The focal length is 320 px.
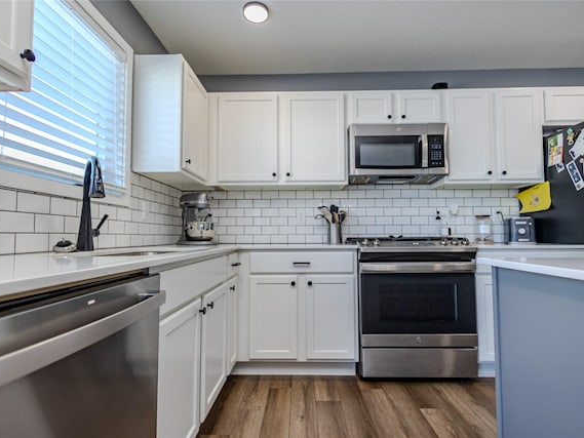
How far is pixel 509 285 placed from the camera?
1.13 meters

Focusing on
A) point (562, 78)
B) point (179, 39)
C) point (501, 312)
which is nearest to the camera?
point (501, 312)

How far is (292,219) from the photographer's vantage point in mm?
2815

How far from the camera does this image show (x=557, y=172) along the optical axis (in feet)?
7.86

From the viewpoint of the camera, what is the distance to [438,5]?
200 cm

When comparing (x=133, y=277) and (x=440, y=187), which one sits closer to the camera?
(x=133, y=277)

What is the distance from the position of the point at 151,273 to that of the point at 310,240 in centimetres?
187

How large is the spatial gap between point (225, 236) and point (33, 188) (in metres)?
1.66

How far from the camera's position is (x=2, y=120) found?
111 cm

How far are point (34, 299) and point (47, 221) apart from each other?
921mm

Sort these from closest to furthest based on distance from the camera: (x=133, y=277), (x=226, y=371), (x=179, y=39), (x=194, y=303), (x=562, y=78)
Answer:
(x=133, y=277), (x=194, y=303), (x=226, y=371), (x=179, y=39), (x=562, y=78)

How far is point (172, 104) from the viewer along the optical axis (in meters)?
1.99

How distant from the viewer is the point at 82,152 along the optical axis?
1525 mm

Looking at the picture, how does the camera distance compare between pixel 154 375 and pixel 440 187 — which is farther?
pixel 440 187

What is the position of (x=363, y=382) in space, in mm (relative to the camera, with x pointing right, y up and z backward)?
(487, -1102, -2136)

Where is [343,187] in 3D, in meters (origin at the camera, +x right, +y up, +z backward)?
(0.44, 0.27, -2.70)

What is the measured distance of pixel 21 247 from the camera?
1.20 metres

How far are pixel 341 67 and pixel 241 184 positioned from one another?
1338 millimetres

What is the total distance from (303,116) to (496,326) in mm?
1965

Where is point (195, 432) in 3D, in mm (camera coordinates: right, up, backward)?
(-422, -937, -1399)

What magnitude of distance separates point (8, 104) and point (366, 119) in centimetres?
218

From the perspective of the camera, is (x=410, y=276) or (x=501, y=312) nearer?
(x=501, y=312)

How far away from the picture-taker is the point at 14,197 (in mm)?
1187
